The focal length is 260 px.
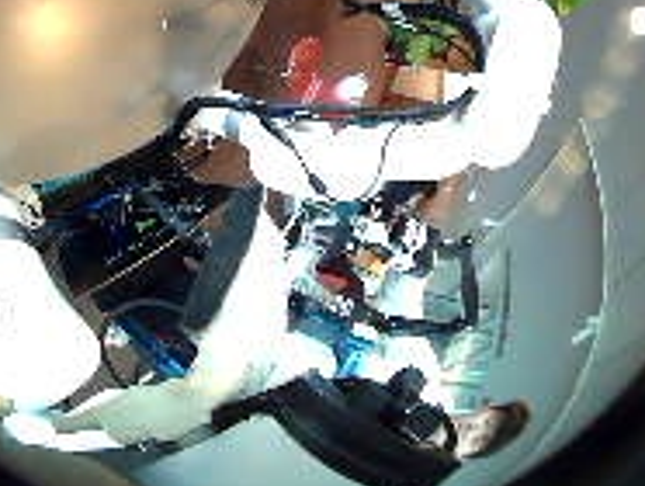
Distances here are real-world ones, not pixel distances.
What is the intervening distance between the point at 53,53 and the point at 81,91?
64mm

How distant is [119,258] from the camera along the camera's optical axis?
388mm

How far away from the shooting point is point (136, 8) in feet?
0.617

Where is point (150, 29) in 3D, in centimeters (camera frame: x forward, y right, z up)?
(22.7, -24.2, 26.0)

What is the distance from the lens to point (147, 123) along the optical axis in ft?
1.092

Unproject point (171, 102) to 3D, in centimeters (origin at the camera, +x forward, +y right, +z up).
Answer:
(34.7, -25.0, 20.3)

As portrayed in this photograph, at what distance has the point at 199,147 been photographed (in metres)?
0.538

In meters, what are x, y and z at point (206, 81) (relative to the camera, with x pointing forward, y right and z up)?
(0.384, -0.212, 0.269)

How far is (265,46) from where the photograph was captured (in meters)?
1.457

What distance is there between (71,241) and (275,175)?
0.434 m

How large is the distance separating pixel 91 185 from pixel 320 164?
41.2 centimetres

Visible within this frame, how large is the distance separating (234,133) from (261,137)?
3.38 inches

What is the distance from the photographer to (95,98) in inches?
9.18

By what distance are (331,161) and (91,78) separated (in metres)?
0.336

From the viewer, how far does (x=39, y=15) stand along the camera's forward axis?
0.103 m

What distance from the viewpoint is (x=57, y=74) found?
0.169 meters

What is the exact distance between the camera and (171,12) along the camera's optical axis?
9.15 inches

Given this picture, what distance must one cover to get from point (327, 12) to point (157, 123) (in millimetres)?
2662
